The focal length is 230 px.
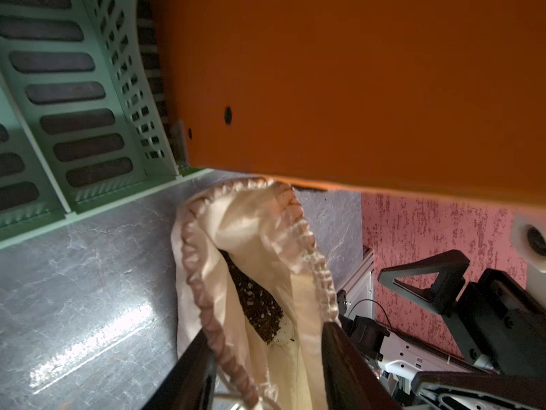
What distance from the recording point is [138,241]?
26.8 cm

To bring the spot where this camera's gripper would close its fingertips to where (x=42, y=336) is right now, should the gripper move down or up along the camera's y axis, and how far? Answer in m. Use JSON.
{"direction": "down", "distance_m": 0.067}

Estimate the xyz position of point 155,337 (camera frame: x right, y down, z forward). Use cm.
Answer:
(-15.0, 15.8, 29.3)

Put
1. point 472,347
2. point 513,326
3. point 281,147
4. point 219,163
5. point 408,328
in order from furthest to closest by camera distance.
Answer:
point 408,328 > point 472,347 > point 513,326 > point 219,163 > point 281,147

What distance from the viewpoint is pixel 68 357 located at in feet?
0.759

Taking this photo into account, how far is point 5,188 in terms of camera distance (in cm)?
18.7

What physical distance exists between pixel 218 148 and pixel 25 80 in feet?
0.647

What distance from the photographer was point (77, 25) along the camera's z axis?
21.0cm

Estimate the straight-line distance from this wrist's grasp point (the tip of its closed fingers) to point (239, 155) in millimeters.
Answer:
74

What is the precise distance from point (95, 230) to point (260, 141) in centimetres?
24.0

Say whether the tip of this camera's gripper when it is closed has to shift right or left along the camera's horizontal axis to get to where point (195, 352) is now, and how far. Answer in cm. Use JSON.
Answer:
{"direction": "left", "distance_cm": 2.5}

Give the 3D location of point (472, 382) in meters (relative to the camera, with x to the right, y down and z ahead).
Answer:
(0.118, 0.098, 0.138)

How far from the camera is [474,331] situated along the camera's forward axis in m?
0.208

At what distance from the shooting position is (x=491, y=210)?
55.6cm

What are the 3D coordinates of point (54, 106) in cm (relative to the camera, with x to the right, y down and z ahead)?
(-19.7, -8.3, 20.4)

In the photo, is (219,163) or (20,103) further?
(20,103)

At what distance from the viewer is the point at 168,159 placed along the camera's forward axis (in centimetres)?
20.4

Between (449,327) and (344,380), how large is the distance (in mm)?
230

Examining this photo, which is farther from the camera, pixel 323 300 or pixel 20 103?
pixel 20 103

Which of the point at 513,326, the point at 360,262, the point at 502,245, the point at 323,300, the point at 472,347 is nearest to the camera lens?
the point at 323,300

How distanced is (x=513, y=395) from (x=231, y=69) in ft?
0.714

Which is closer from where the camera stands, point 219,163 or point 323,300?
point 323,300

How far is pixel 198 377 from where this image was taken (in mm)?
71

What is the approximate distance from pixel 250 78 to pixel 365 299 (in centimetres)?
83.9

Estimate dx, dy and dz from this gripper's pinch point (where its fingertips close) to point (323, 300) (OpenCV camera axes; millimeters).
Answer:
(24, -10, 8)

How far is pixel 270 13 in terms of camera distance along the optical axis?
2.68 inches

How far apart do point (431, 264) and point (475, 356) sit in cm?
7.5
